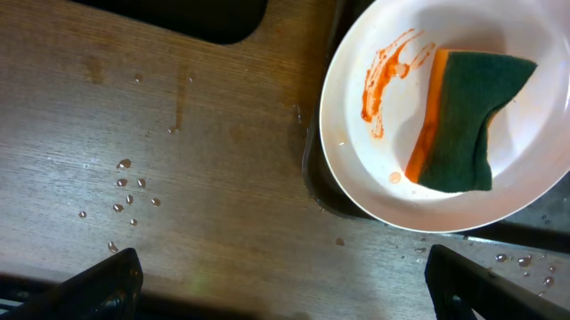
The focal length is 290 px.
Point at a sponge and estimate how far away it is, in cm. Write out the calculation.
Position in the image: (477, 80)
Endpoints: (452, 191), (487, 53)
Span in pixels = √((487 − 452)² + (191 − 53)²) = 142 px
Real span ≈ 9.4 cm
Depth = focal length × real span ÷ span in pixels = 290 × 9.4 ÷ 142 = 19.2 cm
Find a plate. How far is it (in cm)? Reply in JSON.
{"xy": [519, 28], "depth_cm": 19.8}
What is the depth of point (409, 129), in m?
0.224
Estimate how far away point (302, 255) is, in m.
0.266
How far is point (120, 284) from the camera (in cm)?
8.3
